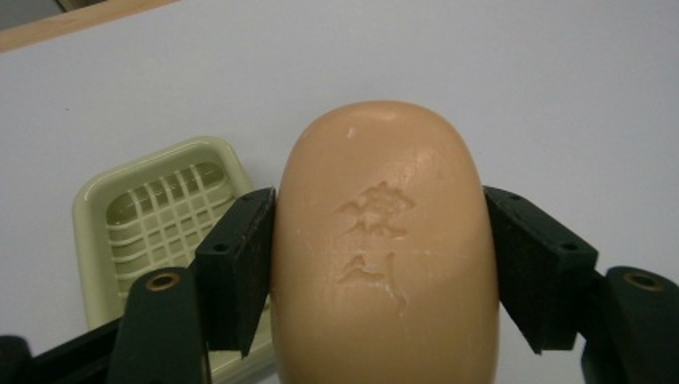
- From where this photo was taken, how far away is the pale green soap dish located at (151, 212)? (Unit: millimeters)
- approx. 187 millimeters
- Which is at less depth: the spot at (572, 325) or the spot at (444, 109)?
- the spot at (572, 325)
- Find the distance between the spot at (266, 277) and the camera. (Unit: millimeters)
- approx. 83 millimeters
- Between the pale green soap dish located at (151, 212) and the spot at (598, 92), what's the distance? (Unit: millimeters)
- approx. 308 millimeters
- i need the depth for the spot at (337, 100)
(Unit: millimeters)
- approx. 247 millimeters
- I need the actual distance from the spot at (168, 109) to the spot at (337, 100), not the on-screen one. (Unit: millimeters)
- approx. 119 millimeters
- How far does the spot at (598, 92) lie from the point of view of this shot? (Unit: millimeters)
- approx. 249 millimeters
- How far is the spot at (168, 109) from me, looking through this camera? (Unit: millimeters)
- approx. 244 millimeters
